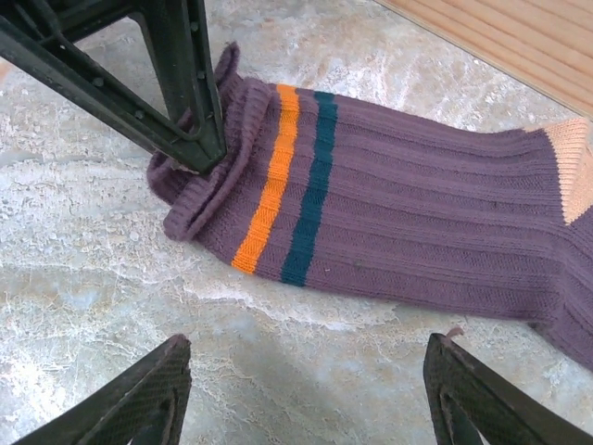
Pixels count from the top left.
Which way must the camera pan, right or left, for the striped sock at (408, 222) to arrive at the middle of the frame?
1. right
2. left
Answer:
1.
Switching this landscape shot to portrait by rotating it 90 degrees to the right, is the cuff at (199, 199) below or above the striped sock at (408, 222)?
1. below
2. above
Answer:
2.
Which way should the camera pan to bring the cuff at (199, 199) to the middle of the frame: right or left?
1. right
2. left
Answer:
2.
